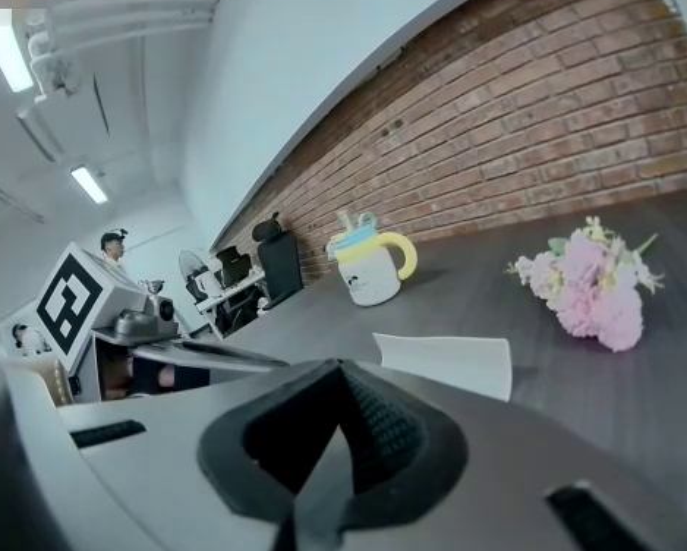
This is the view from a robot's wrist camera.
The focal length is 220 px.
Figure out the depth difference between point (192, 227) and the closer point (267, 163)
Looks like 2.601 meters.
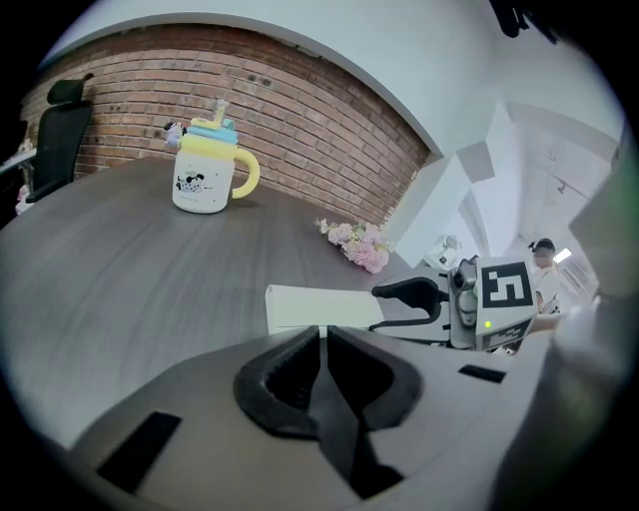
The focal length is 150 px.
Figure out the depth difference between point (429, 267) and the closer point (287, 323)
Looks like 0.060 meters.
